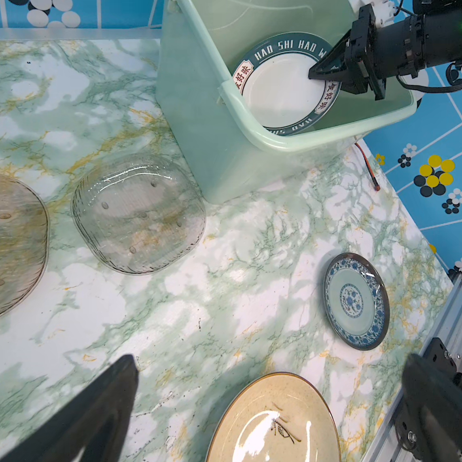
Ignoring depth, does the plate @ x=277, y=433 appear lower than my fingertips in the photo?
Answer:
Yes.
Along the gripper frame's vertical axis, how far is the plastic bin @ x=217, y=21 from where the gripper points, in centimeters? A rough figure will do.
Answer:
The gripper's vertical error to the plastic bin @ x=217, y=21, expressed in its own frame, is 14 cm up.
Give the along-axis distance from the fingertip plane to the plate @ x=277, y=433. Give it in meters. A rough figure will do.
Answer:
Along the tool axis, the plate @ x=277, y=433 sits beyond the tool tip by 0.13 m.
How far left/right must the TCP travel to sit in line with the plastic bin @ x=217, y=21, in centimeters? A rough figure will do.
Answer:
Compared with the fingertips, the plastic bin @ x=217, y=21 sits off to the side by 7 cm left.
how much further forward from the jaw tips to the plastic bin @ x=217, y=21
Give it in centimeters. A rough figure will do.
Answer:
The along-axis distance from the fingertips to the plastic bin @ x=217, y=21 works out to 39 cm.
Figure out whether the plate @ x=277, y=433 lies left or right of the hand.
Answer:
To bring the tool in line with the plate @ x=277, y=433, nudge it right.
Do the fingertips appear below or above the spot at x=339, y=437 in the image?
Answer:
The fingertips appear above the spot at x=339, y=437 in the image.
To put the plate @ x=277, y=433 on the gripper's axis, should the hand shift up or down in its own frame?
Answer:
To aim directly at the plate @ x=277, y=433, the end effector must shift, in its own frame, down.
